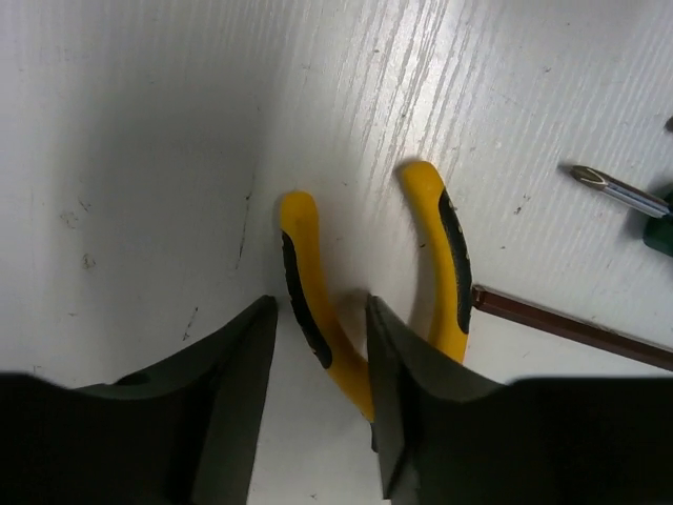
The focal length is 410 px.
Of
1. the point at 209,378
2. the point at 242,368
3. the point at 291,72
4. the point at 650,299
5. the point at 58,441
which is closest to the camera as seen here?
the point at 58,441

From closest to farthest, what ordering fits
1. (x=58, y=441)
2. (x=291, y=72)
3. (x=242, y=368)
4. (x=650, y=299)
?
(x=58, y=441)
(x=242, y=368)
(x=291, y=72)
(x=650, y=299)

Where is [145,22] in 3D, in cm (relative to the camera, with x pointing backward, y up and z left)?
(-11.4, 6.6, 5.3)

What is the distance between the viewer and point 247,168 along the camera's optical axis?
0.429ft

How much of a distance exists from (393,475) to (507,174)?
0.336 feet

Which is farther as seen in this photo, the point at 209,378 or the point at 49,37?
the point at 49,37

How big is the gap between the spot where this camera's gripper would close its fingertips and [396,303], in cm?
2.9

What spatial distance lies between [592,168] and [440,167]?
5.1 centimetres

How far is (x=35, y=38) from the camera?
11.3cm

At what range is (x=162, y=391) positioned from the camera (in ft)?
0.208

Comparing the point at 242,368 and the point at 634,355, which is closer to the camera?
the point at 242,368

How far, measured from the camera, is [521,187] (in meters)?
0.139

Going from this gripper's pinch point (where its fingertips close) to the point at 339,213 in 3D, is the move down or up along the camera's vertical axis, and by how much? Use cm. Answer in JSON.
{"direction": "up", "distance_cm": 3.2}

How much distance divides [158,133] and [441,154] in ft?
0.291

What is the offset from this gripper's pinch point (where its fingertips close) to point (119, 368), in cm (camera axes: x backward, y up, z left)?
(-0.6, -2.5, 7.6)

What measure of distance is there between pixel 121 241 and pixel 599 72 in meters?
0.163

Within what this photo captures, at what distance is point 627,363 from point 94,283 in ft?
0.695

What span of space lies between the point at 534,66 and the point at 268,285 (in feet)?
0.365

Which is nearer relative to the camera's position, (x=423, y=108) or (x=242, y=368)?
(x=242, y=368)

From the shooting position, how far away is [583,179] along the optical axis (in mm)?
136

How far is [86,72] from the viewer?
0.117 m

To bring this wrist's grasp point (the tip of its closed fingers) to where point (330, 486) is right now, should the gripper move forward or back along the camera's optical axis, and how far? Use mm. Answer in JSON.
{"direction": "forward", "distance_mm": 37}

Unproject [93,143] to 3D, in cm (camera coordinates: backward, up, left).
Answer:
(-12.5, 3.5, 7.4)

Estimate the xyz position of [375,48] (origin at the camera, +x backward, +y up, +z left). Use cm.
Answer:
(-12.0, 6.2, -1.2)

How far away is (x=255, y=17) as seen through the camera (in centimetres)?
11.5

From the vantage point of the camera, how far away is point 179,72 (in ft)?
0.390

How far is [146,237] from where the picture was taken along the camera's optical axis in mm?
137
